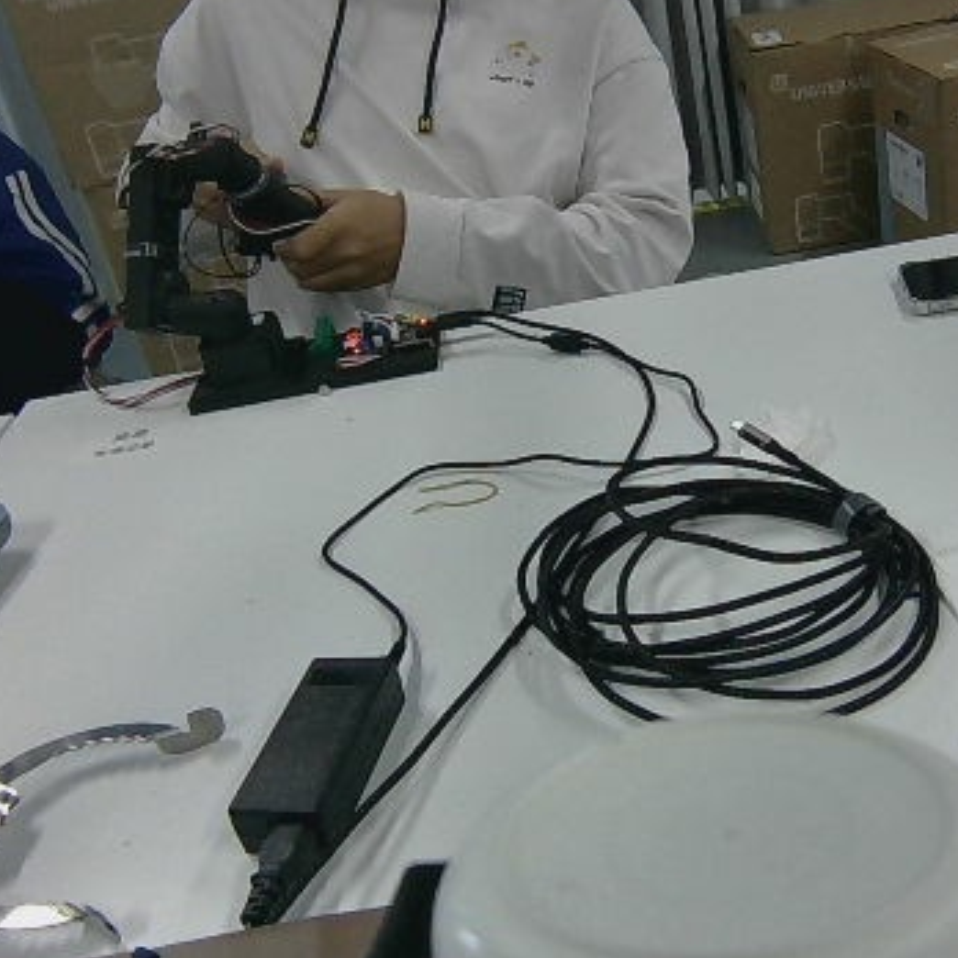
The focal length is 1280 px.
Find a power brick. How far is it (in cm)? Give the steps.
Position in the image: (312, 747)
Opposite edges: (261, 753), (356, 808)
Span in the image = √((356 − 261)² + (808 − 753)²) = 110 px
Physical span ≈ 5.3 cm
Depth = focal length × physical span ÷ span in the image = 1280 × 5.3 ÷ 110 = 61.7 cm
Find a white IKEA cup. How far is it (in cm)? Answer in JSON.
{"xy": [750, 926], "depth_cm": 10.9}
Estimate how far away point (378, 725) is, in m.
0.627
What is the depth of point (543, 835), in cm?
12.6
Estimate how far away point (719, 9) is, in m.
3.125
